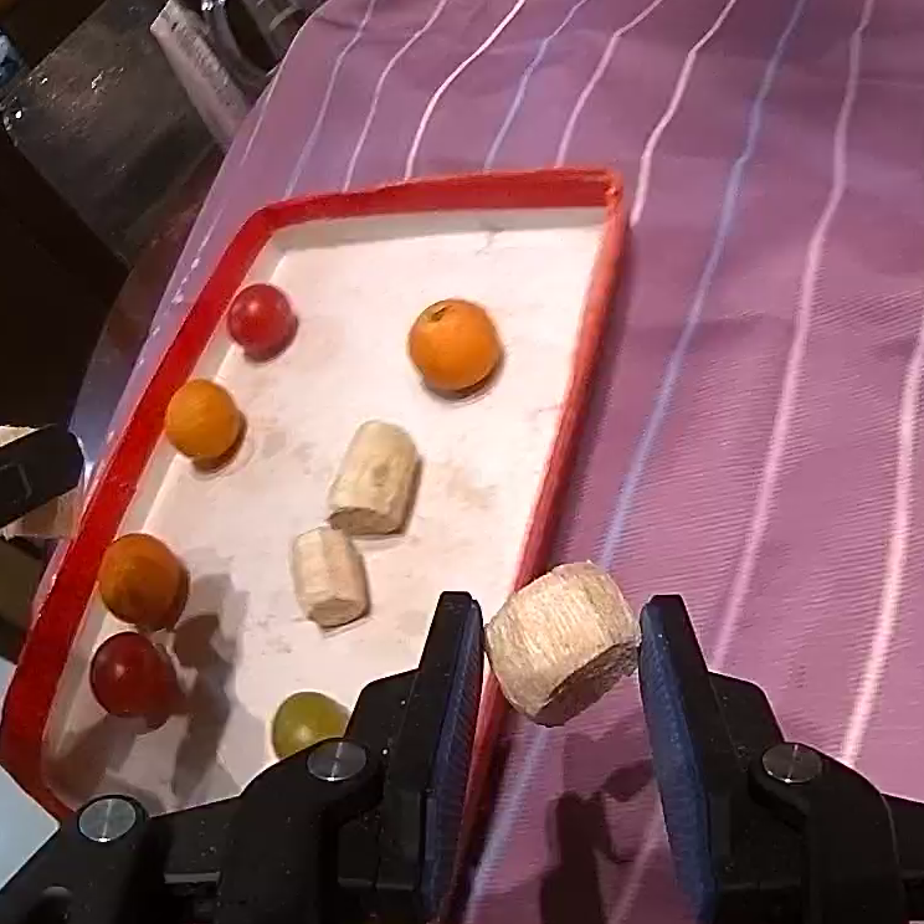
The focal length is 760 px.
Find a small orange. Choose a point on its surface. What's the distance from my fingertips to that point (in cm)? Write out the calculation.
Where the fingertips would meet: pixel (558, 627), depth ≈ 12.9 cm
Small orange: pixel (456, 348), depth ≈ 27.2 cm
Forward = object depth - fingertip depth = 27.2 - 12.9 = 14.3 cm
Right of the fingertips ≈ -3.5 cm
Down from the fingertips ≈ -6.1 cm
Straight-line distance = √(forward² + right² + down²) = √(14.3² + (-3.5)² + (-6.1)²) = 15.9 cm
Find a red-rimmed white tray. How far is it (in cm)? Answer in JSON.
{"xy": [533, 246], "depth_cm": 32.6}
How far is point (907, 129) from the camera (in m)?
0.30
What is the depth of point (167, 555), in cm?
26.8
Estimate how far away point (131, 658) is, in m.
0.24
